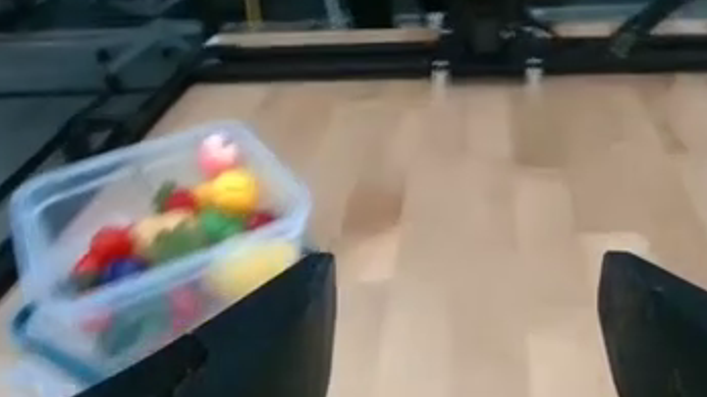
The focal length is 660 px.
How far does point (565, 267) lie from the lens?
45.8 centimetres

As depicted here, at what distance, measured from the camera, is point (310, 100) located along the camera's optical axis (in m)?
0.73

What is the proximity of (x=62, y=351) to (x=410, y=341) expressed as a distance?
0.713 feet

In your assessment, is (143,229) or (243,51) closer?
(143,229)

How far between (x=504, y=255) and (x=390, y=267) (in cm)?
8.4

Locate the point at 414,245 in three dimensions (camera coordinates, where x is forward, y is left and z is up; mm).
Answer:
(499, -47, -35)

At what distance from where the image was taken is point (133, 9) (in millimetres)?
3106

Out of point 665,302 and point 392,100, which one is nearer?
point 665,302

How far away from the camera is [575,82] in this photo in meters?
0.70

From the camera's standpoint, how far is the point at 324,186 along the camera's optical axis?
58.3 cm

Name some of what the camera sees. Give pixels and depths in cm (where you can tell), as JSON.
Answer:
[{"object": "tupperware", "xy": [58, 245]}, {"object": "produce", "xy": [188, 214], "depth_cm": 46.1}]

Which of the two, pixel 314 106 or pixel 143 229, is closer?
pixel 143 229

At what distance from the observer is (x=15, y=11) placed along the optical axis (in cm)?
352.3

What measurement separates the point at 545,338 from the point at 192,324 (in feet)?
0.72

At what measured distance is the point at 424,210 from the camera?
1.759 ft

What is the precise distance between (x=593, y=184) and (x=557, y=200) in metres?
0.04

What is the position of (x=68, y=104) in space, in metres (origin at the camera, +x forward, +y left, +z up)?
(2.915, 1.215, 0.404)

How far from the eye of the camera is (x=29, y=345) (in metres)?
0.44
